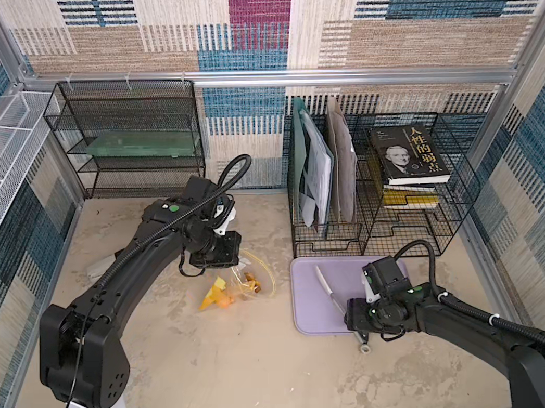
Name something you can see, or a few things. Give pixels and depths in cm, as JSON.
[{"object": "black wire shelf rack", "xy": [119, 134], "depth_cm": 108.4}, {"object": "yellow book", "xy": [404, 196], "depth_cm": 92.2}, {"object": "brown envelope folder", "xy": [342, 127], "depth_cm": 94.2}, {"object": "white paper sheets", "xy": [321, 169], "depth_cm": 90.3}, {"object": "green folder", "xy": [299, 117], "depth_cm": 100.7}, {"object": "black portrait book", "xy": [406, 155], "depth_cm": 99.6}]
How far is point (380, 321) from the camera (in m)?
0.779
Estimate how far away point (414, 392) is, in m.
0.852
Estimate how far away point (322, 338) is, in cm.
93.3
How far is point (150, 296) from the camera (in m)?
1.001
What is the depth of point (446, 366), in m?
0.878
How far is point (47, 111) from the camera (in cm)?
88.0
